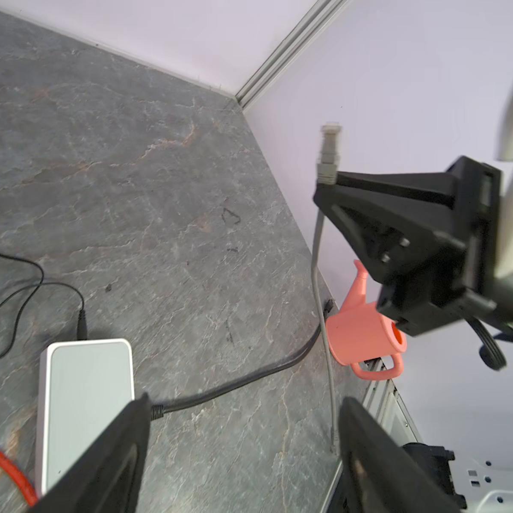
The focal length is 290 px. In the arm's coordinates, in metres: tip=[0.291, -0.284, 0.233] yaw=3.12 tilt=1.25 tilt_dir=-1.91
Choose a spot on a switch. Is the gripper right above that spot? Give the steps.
Switch: pixel (86, 400)
Spot straight below the gripper: (51, 460)
Error right in the picture ≈ 0.012 m
Error up in the picture ≈ 0.038 m
Picture right, in the arm's axes = (cos(yaw), sin(yaw)) = (cos(3.12), sin(3.12)) = (-1.000, 0.022)
Picture up, in the arm's axes = (-sin(yaw), cos(yaw)) = (-0.022, -1.000)
Move = error right × picture right + error up × picture up = 0.012 × (-1.000, 0.022) + 0.038 × (-0.022, -1.000) = (-0.013, -0.038) m
New position = tip + move = (0.291, -0.284) + (-0.013, -0.038) = (0.278, -0.322) m
Distance to move = √((-0.013)² + (-0.038)²) = 0.040 m
Lined up (within 0.02 m)? 0.040 ≥ 0.02, so no
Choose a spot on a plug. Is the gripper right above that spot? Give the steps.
Plug: pixel (328, 151)
Spot straight below the gripper: (51, 460)
Error right in the picture ≈ 0.041 m
Error up in the picture ≈ 0.136 m
Picture right, in the arm's axes = (cos(yaw), sin(yaw)) = (cos(3.12), sin(3.12)) = (-1.000, 0.022)
Picture up, in the arm's axes = (-sin(yaw), cos(yaw)) = (-0.022, -1.000)
Move = error right × picture right + error up × picture up = 0.041 × (-1.000, 0.022) + 0.136 × (-0.022, -1.000) = (-0.044, -0.135) m
New position = tip + move = (0.291, -0.284) + (-0.044, -0.135) = (0.247, -0.419) m
Distance to move = √((-0.044)² + (-0.135)²) = 0.142 m
Lined up (within 0.02 m)? 0.142 ≥ 0.02, so no
